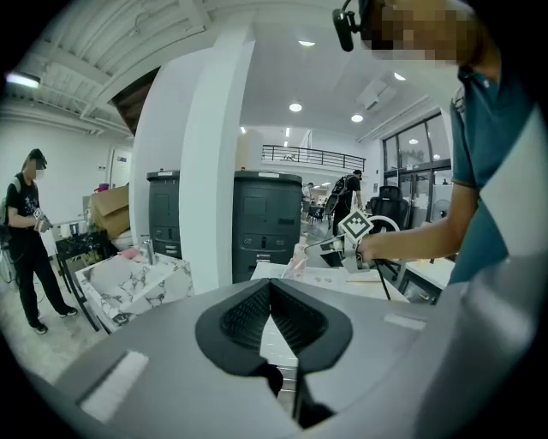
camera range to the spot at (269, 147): 238.6 inches
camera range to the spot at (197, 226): 23.0 inches
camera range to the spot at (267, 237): 35.4 inches
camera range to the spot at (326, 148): 226.1 inches
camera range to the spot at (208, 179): 21.7 inches
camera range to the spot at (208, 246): 23.4 inches
